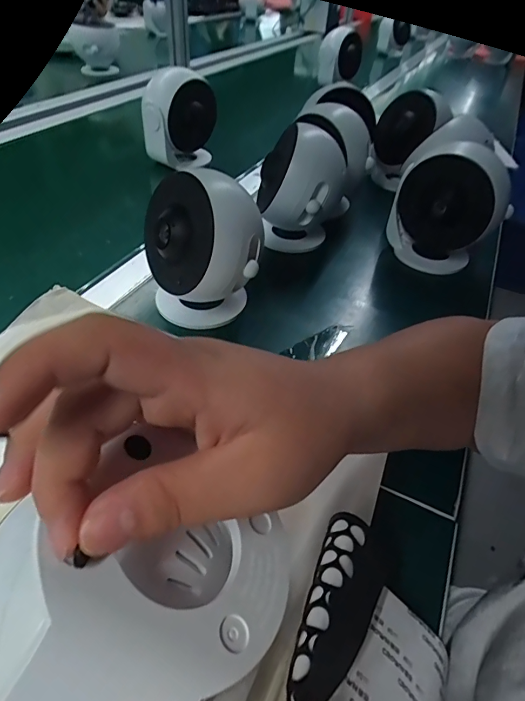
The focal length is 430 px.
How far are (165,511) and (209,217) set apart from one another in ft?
0.887

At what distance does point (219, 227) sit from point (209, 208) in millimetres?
17

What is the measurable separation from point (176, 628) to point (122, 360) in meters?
0.084

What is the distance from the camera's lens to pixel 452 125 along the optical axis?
620 millimetres

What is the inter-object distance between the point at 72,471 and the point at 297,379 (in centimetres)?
7.5

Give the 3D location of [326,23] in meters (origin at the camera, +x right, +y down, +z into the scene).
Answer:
(0.269, -1.372, 1.794)

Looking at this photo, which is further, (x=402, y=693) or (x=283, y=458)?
(x=402, y=693)

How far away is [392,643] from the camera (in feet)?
0.717

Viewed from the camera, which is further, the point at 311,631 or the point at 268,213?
the point at 268,213

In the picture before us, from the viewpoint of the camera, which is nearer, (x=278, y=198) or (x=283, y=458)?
(x=283, y=458)

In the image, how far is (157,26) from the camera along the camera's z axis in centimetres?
154.4

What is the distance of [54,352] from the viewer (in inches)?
4.20

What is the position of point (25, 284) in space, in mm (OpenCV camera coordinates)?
(-253, -71, 455)

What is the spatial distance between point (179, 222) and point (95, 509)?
283mm

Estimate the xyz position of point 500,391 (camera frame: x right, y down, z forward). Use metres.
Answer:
(0.136, 0.024, 0.245)

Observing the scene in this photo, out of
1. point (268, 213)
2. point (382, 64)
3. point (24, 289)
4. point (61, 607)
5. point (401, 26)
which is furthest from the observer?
point (382, 64)

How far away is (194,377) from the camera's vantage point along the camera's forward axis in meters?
0.126

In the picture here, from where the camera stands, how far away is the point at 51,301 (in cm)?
41.2

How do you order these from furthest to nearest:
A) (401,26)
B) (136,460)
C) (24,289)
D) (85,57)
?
(401,26)
(85,57)
(24,289)
(136,460)

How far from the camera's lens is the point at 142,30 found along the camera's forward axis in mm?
1598

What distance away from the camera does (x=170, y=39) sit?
1116 millimetres

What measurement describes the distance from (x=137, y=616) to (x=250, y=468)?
5.5cm

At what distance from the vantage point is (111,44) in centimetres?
106.5
